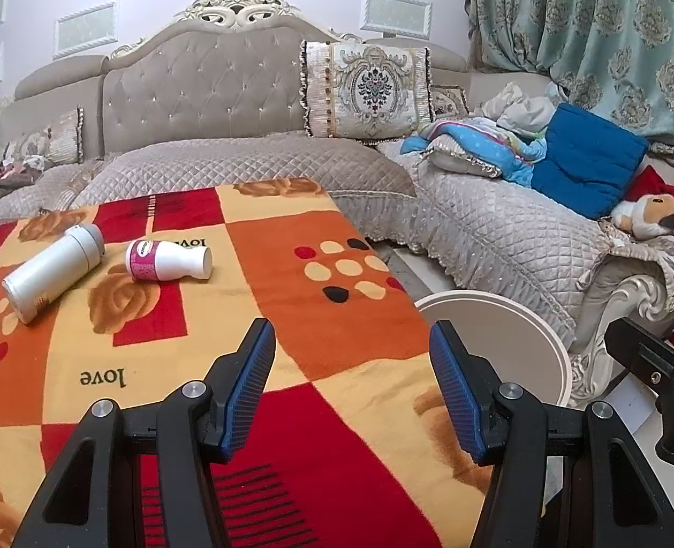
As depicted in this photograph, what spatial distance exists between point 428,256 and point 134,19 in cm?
204.4

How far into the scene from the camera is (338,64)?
52.65 inches

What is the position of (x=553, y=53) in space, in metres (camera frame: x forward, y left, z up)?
(1.155, -1.131, 1.135)

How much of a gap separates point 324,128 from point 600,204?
125.1 cm

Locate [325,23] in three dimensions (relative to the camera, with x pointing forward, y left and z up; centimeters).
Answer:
(152.0, 8.4, 144.9)

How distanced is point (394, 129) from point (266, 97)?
670 mm

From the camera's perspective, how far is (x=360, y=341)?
31.5 centimetres

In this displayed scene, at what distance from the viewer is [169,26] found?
1217 mm

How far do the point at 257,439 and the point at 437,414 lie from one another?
144 millimetres

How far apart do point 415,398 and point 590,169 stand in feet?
3.731

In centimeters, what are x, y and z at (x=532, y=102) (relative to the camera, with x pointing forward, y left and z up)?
(110.5, -84.8, 73.1)

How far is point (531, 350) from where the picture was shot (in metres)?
0.450

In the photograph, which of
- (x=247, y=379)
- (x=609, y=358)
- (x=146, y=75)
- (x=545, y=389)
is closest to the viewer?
(x=247, y=379)

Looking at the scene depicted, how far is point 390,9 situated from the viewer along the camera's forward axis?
1547 millimetres

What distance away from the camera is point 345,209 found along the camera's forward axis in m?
1.255

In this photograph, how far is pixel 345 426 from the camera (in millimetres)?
238

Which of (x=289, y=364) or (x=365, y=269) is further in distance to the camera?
(x=365, y=269)

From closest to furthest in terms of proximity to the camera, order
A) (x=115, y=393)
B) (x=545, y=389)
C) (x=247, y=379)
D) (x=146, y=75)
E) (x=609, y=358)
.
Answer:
(x=247, y=379) < (x=115, y=393) < (x=545, y=389) < (x=609, y=358) < (x=146, y=75)

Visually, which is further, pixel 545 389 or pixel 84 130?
pixel 84 130

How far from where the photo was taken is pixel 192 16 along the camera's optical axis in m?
1.242

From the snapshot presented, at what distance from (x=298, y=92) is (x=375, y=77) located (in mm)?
393

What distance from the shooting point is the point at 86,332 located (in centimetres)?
28.8
